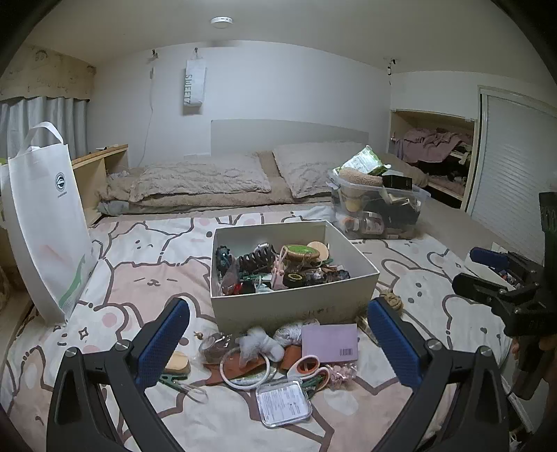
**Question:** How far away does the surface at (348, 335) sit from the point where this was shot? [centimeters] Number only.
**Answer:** 32.0

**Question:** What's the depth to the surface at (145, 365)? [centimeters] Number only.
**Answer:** 6.0

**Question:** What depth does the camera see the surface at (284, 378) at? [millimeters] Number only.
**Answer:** 284

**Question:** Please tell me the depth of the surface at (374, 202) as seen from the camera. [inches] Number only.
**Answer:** 27.0

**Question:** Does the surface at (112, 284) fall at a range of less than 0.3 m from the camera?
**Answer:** nope

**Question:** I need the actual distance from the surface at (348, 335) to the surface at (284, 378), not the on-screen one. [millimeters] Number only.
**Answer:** 126

